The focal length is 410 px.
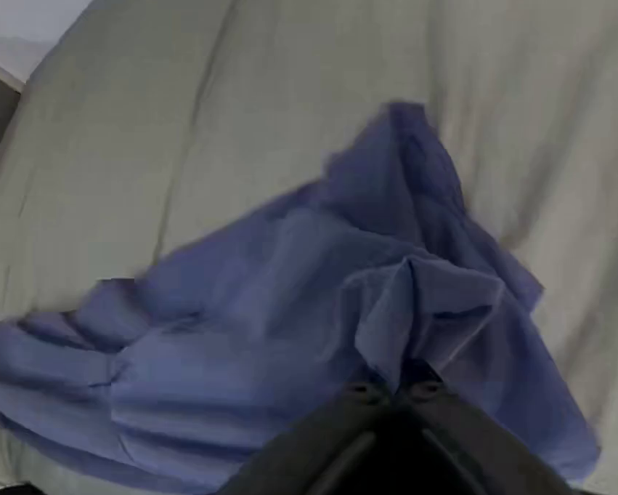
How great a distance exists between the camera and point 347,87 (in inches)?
10.50

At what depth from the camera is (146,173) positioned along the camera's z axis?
1.242 ft

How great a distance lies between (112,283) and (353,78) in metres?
0.265

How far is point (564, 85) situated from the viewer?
0.181m

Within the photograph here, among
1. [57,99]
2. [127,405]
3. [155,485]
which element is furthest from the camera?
[57,99]

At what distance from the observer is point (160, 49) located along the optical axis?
47.6cm

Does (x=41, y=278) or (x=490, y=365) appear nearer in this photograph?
(x=490, y=365)

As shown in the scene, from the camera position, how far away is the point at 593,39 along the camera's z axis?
176mm

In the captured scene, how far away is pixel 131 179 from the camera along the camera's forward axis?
1.296 feet

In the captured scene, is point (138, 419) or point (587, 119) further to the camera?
point (138, 419)

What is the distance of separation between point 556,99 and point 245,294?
21.4 cm

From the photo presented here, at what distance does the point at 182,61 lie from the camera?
16.67 inches

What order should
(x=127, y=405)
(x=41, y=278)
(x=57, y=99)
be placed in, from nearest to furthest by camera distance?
(x=127, y=405) → (x=41, y=278) → (x=57, y=99)

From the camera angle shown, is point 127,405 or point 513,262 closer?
point 513,262

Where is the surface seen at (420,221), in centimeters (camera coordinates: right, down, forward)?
(5.7, -1.3, 20.4)

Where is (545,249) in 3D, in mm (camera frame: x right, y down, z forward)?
(107, 3, 167)

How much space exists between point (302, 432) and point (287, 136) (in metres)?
0.234

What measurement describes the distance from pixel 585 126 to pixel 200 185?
272 mm

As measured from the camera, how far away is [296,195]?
25.7 cm

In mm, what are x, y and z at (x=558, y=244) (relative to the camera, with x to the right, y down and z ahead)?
(112, 1, 164)

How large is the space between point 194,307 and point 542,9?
30.7cm

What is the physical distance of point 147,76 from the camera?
0.467 metres

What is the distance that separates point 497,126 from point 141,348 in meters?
0.280
